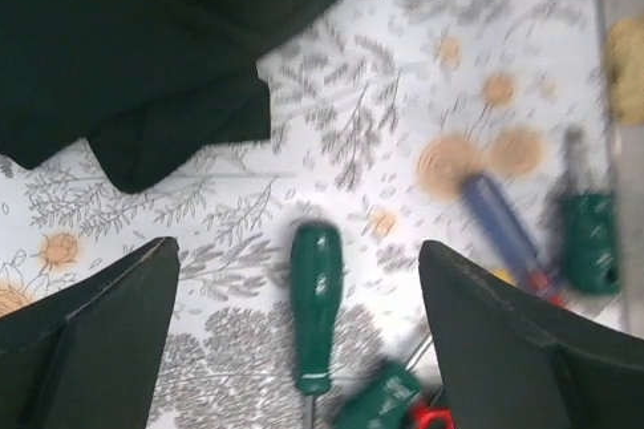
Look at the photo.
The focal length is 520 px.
Of the stubby green handle at pixel (368,423) and the green-handled screwdriver at pixel (318,253), which one is farther from the gripper's fingertips? -> stubby green handle
Getting the green-handled screwdriver at pixel (318,253) to the black cloth at pixel (98,3) means moving it which way on screen, right or left? -> left
With the black cloth at pixel (98,3) as the fixed target, is the green-handled screwdriver at pixel (318,253) moved down or up in the image? -> up
